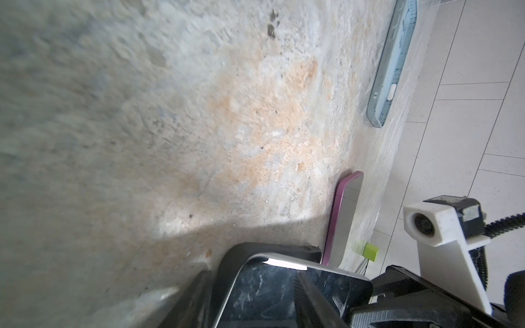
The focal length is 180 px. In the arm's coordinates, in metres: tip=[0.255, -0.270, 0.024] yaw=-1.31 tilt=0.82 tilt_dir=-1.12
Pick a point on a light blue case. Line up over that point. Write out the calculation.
Light blue case: at (405, 10)
Where the gripper would land: (245, 276)
Offset right in the picture ≈ 0.263 m
Offset up in the picture ≈ 0.181 m
Picture right, in the arm's axes = (cos(yaw), sin(yaw)) = (cos(-1.31), sin(-1.31)) = (0.258, -0.966)
Picture up, in the arm's axes = (-sin(yaw), cos(yaw)) = (0.966, 0.258)
Move = offset right · picture right + offset up · picture up = 0.263 · (0.258, -0.966) + 0.181 · (0.966, 0.258) = (0.243, -0.207) m
Goal = tip + move = (0.255, -0.270) + (0.243, -0.207) = (0.498, -0.477) m
Length of the move = √(0.243² + (-0.207)²) = 0.319 m
Already lined up (within 0.02 m)? 0.319 ≥ 0.02, so no
